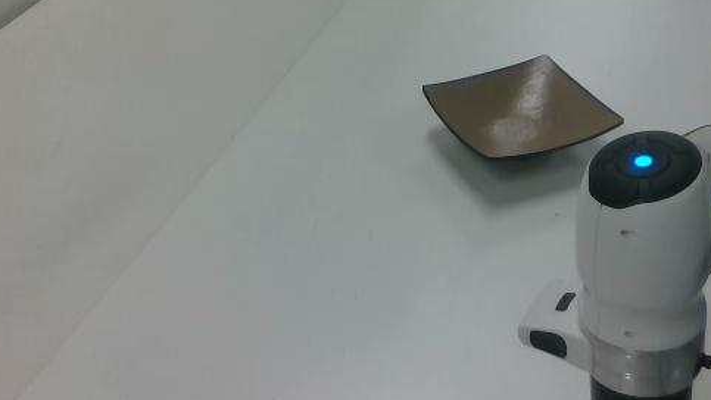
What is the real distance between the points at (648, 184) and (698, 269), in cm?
7.1
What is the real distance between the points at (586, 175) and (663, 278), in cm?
8.1
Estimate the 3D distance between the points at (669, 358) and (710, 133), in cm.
15.8
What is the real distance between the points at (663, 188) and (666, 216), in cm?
1.7
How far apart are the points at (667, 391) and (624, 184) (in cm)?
17.0
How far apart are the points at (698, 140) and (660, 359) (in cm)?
15.1
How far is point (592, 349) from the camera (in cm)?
64.0
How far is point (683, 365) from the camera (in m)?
0.620
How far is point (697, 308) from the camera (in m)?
0.606
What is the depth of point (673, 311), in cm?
58.9
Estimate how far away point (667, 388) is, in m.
0.629
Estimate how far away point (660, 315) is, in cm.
59.1
